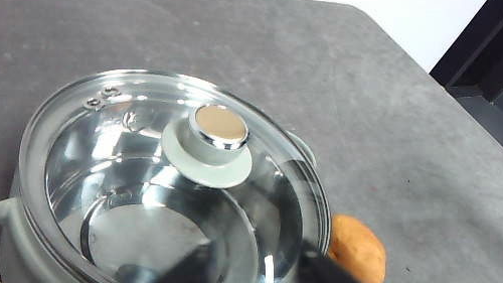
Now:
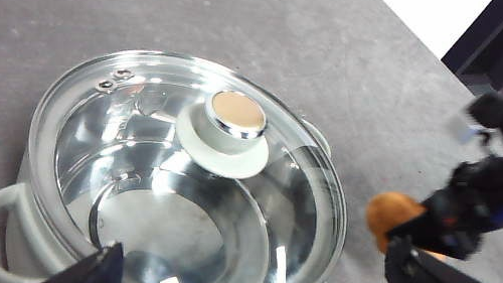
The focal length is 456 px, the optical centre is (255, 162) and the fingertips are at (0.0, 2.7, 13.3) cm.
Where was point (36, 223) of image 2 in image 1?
[27, 235]
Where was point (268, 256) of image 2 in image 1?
[257, 263]
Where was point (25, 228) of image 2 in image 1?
[17, 241]
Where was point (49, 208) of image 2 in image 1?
[39, 222]
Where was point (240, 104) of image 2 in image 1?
[223, 117]
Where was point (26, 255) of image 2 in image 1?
[18, 267]
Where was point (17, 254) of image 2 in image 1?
[10, 267]
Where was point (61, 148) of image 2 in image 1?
[52, 165]
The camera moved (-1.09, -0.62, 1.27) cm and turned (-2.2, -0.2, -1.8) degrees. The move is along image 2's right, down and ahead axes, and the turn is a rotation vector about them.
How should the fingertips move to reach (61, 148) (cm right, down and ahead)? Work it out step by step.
In image 1: (52, 165)
Lens distortion: small
With the camera's turn undone = (52, 165) rotated by (2.2, 0.2, 1.8) degrees = (54, 141)
Shift in x = 54 - 61 = -7 px, too small to triangulate
Depth by eye ≈ 32.3 cm
Right of the camera = (x - centre x) × depth / focal length = (61 - 255) × 32.3 / 456 = -13.7 cm
Down from the camera = (y - centre y) × depth / focal length = (148 - 162) × 32.3 / 456 = -1.0 cm
Offset = (right, down, depth) - fingertips = (-13.7, -1.0, 32.3) - (0.0, 2.7, 13.3) = (-13.7, -3.7, 19.0) cm
Between the fingers? no
